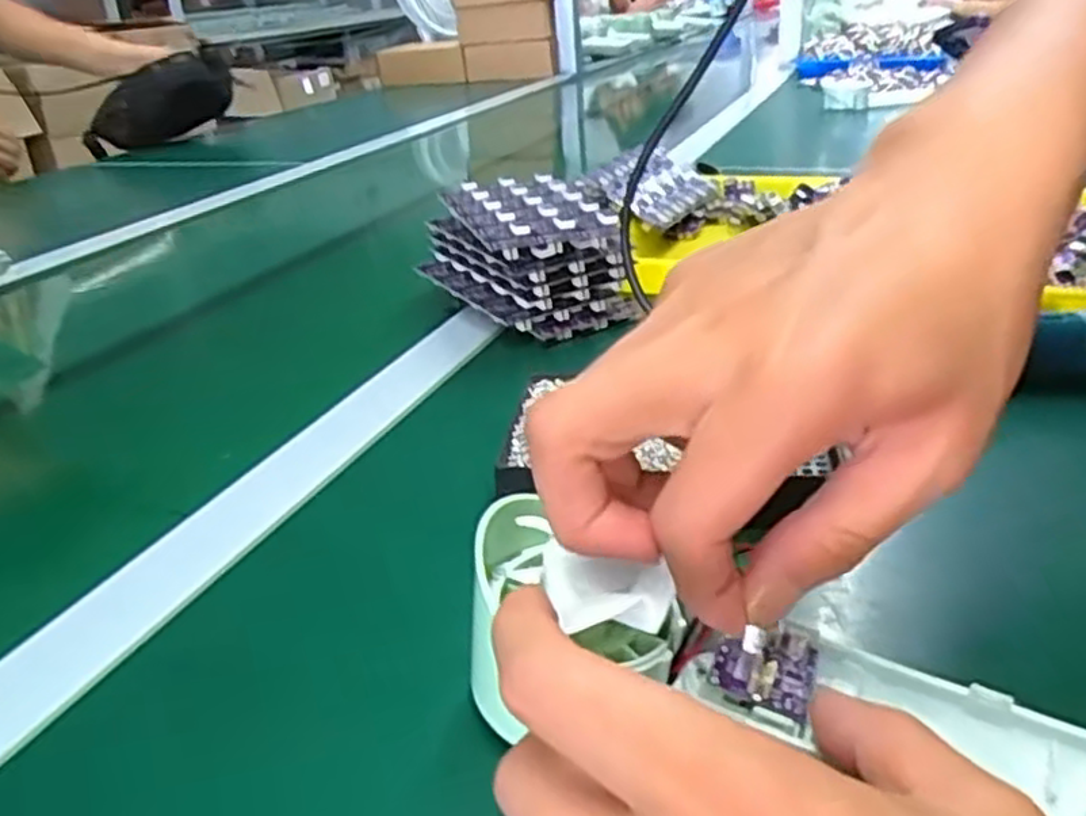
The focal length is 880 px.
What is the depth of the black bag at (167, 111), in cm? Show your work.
Edges: (83, 139), (228, 70)
Real size ≈ 24.8 cm
Size in pixels = sqrt((228 - 83)^2 + (139 - 70)^2) = 161 px
Distance = focal length * real size / size in pixels = 880 * 24.8 / 161 = 135.6 cm
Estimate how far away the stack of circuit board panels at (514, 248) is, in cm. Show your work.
Edges: (417, 268), (622, 268)
Real size ≈ 13.0 cm
Size in pixels = 622 - 417 = 205 px
Distance = focal length * real size / size in pixels = 880 * 13.0 / 205 = 55.8 cm
